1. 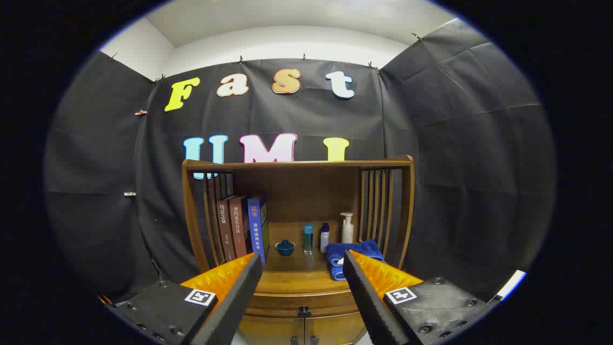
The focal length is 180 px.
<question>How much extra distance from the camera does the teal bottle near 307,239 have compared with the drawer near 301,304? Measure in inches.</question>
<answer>~10.3 inches.</answer>
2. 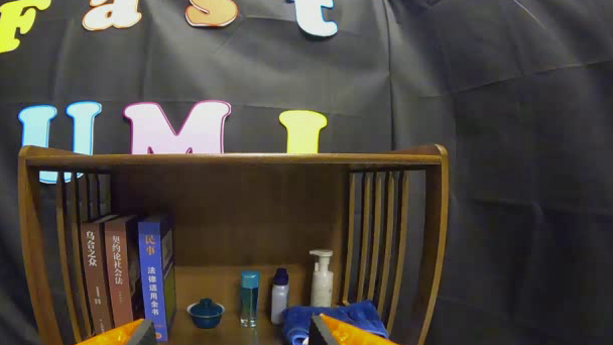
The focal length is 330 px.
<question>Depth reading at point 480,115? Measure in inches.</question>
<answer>~36.7 inches.</answer>
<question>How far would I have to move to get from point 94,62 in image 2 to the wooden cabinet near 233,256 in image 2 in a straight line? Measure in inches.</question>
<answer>~35.5 inches.</answer>
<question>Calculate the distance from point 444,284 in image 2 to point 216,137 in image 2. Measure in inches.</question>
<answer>~36.9 inches.</answer>
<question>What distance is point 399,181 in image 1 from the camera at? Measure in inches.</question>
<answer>~36.9 inches.</answer>
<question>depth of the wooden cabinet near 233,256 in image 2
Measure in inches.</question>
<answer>~26.7 inches.</answer>
